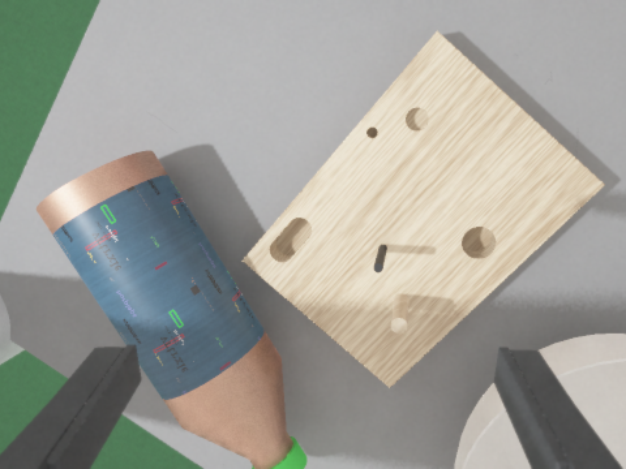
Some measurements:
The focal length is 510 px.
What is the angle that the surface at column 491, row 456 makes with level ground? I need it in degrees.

42°

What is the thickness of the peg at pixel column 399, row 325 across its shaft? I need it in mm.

8 millimeters

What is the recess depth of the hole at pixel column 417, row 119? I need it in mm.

7 millimeters

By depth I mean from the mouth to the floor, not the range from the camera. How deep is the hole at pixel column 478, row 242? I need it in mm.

16 millimeters

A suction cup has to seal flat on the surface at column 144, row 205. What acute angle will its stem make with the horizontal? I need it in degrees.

35°

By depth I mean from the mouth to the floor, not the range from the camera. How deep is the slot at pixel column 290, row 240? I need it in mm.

15 millimeters

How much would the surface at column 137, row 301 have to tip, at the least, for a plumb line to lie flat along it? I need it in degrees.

84°

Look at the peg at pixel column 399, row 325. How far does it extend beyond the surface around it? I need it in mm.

35 millimeters

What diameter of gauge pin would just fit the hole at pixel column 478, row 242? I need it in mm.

18 millimeters

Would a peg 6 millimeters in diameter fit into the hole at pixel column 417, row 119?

Yes

